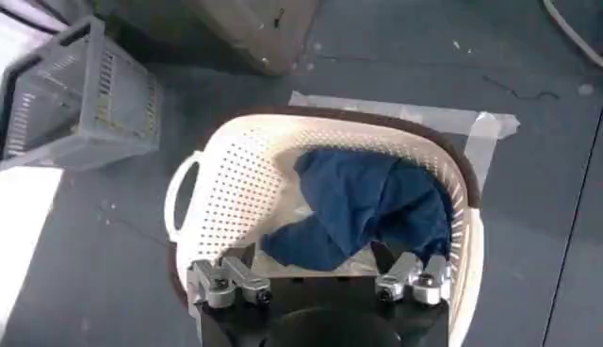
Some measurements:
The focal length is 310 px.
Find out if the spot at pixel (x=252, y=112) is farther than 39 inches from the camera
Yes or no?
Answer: No
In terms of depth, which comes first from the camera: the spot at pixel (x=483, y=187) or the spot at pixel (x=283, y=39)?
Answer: The spot at pixel (x=483, y=187)
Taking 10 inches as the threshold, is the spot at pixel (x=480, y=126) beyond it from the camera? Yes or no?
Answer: Yes
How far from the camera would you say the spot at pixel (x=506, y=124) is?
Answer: 20.4 inches
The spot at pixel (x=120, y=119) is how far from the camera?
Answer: 27.0 inches
